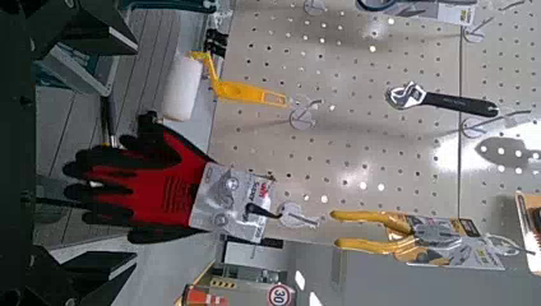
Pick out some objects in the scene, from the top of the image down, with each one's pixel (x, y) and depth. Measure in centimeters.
1. metal pegboard hook: [472, 35]; 47.8 cm
2. yellow handled paint roller: [235, 91]; 34.6 cm
3. metal pegboard hook: [301, 119]; 43.2 cm
4. metal pegboard hook: [474, 128]; 44.6 cm
5. yellow handled pliers: [433, 235]; 32.6 cm
6. metal pegboard hook: [503, 245]; 35.3 cm

